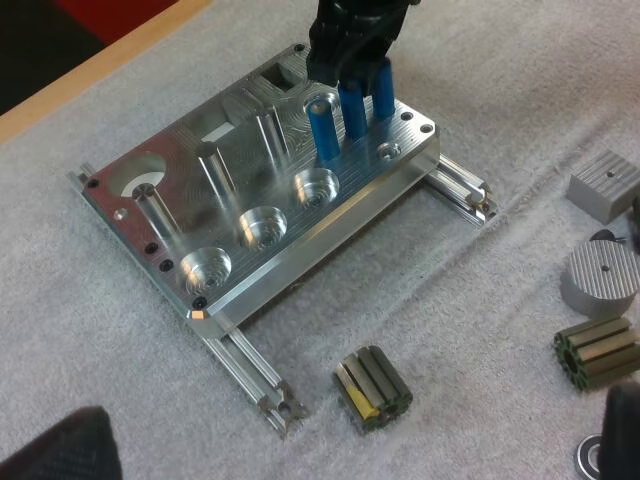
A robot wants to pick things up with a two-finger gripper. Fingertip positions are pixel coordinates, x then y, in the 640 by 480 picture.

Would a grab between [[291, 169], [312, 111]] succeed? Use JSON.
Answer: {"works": false, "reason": "slips"}

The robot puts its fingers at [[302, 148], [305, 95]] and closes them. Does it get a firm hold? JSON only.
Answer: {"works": false, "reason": "slips"}

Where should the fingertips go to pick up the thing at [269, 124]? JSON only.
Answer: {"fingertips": [[266, 168], [285, 110]]}

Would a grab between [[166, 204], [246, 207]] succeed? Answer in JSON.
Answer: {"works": false, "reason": "misses"}

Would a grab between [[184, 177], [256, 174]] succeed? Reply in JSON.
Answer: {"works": true}

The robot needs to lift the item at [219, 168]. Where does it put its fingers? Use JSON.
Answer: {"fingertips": [[196, 187], [242, 166]]}

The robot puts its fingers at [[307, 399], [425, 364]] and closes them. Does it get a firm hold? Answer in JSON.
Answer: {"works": true}

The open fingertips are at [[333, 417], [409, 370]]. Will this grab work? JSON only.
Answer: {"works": true}

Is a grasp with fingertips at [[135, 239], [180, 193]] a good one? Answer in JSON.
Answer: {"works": true}

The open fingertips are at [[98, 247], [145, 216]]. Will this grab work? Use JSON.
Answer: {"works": false, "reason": "finger_hits_object"}

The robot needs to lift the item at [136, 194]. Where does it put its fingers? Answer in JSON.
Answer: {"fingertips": [[136, 231], [183, 203]]}

